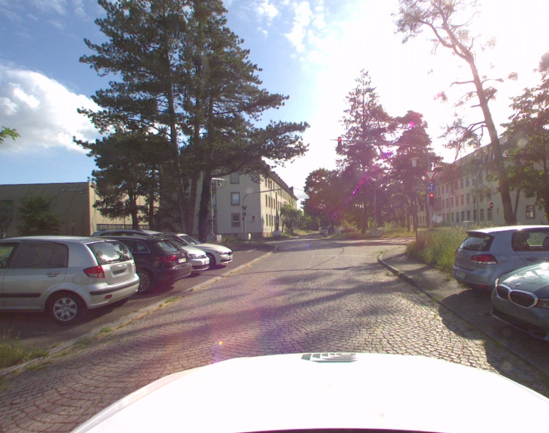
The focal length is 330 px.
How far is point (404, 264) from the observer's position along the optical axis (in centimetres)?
1177

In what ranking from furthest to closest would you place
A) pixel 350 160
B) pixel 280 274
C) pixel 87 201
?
pixel 87 201
pixel 350 160
pixel 280 274

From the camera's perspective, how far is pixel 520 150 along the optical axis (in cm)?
2903

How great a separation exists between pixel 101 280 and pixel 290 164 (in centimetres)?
2289

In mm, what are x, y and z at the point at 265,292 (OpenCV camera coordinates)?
(-152, 1790, 8020)

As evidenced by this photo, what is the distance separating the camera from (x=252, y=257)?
19171 millimetres

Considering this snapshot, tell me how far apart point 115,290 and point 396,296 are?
558 cm

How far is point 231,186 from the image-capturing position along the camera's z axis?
186ft

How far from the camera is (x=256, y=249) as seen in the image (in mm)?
25011

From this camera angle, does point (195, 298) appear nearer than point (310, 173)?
Yes

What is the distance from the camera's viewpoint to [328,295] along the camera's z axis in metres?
7.36

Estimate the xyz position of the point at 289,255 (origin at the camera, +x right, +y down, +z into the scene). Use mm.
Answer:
(1009, 2245, 19747)

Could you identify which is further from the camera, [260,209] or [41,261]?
[260,209]

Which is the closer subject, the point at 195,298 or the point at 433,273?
the point at 195,298

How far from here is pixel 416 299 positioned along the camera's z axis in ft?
22.4

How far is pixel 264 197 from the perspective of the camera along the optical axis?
58.8 m

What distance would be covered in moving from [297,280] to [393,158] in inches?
1444

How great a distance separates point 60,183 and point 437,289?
6659 cm

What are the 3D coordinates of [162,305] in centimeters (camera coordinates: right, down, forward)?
(-238, 192, 770)

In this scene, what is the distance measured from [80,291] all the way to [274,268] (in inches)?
293

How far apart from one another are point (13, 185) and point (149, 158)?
52.5m

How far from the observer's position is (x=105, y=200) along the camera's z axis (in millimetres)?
53955

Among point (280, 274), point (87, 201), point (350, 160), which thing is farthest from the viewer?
point (87, 201)
